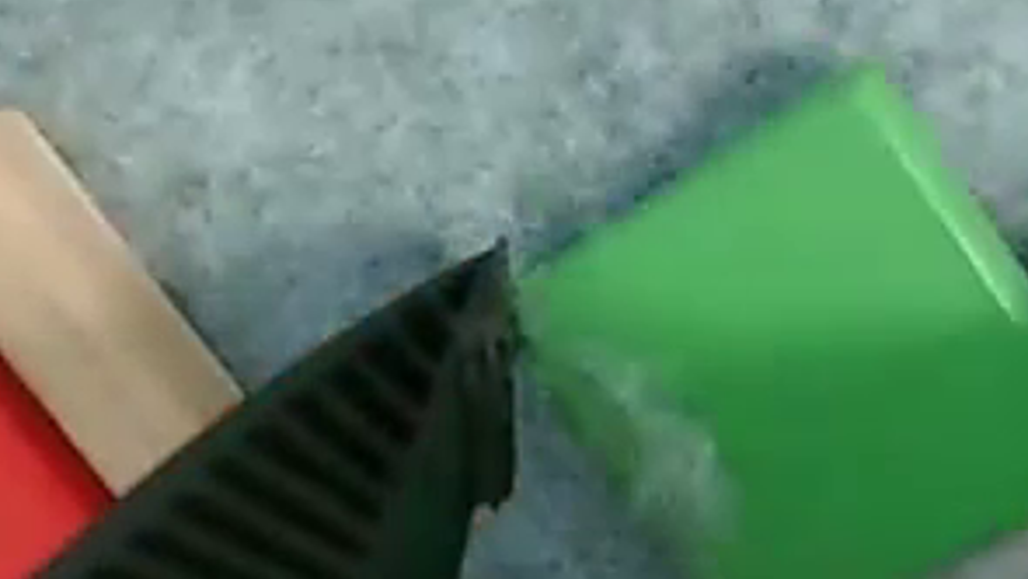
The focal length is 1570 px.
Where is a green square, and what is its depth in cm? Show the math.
Pixel: (827, 378)
Edges: (690, 175), (940, 566)
Span in the image = √((940 − 690)² + (566 − 175)²) = 464 px
True span ≈ 3.5 cm
Depth = focal length × true span ÷ span in the image = 1570 × 3.5 ÷ 464 = 11.8 cm
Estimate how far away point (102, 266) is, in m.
0.124
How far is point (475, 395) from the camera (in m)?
0.114
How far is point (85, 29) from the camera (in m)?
0.127
